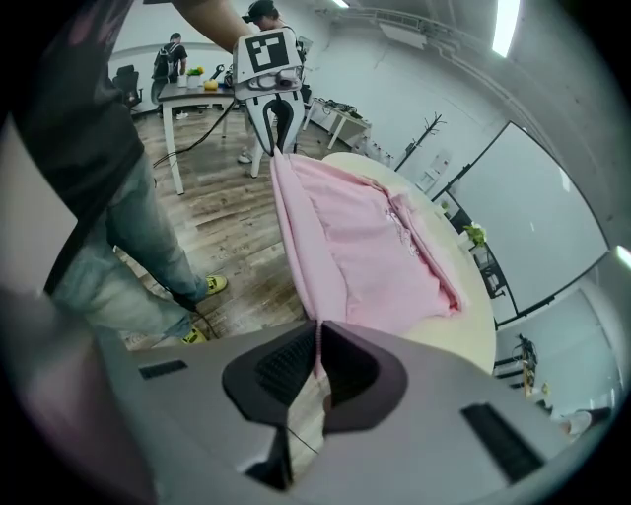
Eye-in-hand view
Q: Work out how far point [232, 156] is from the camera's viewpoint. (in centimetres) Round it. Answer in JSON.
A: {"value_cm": 140}
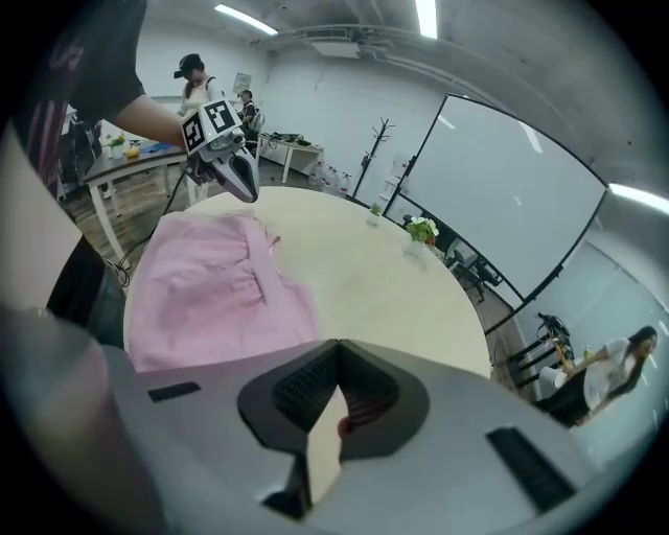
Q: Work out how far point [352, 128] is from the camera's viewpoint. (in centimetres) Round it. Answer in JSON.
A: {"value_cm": 248}
